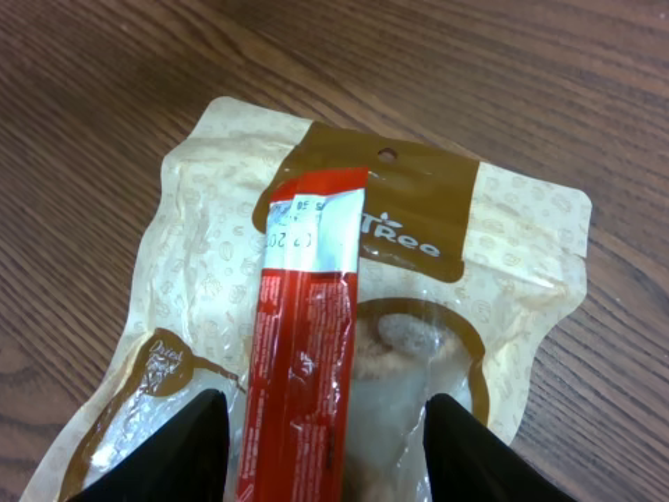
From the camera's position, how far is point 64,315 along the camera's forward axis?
16.8cm

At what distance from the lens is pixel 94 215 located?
17.9 centimetres

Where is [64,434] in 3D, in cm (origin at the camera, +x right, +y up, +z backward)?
(-8.4, -5.7, -13.9)

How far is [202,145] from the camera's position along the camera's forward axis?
0.170 metres

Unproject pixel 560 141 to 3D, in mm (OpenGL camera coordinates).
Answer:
(91, 44, -181)

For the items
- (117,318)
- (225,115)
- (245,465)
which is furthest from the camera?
(225,115)

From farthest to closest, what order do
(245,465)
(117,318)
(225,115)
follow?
(225,115) → (117,318) → (245,465)

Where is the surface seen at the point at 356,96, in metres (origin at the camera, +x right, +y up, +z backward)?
(0.009, 0.065, -0.190)

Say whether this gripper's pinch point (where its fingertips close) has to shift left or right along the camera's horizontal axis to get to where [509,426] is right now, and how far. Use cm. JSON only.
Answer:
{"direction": "right", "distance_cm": 5.7}

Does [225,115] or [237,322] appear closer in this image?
[237,322]

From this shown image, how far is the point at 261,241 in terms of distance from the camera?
145mm

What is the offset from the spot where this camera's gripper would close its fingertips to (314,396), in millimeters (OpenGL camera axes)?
(-4, -4, -24)

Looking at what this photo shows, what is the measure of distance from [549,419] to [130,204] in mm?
173

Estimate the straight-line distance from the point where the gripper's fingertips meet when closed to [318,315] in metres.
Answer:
0.034

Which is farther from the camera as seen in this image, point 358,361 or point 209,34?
point 209,34

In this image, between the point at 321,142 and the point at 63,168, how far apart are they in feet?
0.355

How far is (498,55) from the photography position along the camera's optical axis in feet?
0.638

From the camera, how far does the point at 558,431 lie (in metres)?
0.150

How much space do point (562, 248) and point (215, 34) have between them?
172 mm

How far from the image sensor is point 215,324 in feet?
0.481

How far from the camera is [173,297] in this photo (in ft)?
0.498

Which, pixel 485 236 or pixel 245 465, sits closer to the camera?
pixel 245 465

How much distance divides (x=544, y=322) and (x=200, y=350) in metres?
0.115

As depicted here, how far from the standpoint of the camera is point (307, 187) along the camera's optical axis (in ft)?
0.459

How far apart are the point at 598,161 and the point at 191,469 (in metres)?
0.180

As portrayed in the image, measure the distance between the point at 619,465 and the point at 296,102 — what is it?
177mm

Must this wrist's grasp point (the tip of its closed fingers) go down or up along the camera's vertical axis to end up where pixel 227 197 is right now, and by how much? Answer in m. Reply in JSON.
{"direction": "up", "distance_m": 0.053}
